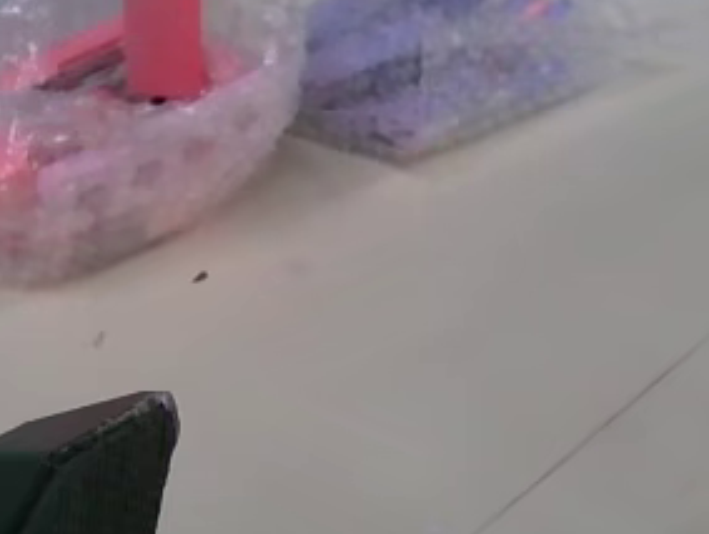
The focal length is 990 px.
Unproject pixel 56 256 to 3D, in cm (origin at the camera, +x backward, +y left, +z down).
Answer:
(-37.0, 10.8, -0.3)

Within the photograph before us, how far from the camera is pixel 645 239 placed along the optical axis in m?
0.383

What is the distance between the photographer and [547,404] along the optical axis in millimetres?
306

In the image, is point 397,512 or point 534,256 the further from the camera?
point 534,256

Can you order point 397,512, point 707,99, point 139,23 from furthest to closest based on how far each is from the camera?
point 707,99, point 139,23, point 397,512

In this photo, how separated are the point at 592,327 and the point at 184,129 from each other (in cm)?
15.6

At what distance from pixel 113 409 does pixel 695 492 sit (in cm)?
22.0

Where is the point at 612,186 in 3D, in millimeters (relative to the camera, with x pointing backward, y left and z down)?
(-417, -109, -33)

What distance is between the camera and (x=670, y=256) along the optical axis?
1.223ft

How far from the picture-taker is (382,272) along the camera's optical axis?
1.225 ft

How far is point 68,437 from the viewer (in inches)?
3.21

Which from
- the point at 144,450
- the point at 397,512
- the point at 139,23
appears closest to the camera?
the point at 144,450

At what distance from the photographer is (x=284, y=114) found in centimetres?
38.4

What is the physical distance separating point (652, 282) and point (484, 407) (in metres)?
0.095

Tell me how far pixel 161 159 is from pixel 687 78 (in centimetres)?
28.2

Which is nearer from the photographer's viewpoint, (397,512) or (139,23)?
(397,512)

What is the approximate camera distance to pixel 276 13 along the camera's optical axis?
0.373 m

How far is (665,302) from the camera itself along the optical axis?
13.72 inches

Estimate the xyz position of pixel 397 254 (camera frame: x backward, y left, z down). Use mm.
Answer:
(-381, -17, -4)

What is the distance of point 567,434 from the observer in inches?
11.61

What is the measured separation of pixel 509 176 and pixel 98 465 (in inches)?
14.23

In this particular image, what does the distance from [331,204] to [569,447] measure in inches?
6.57
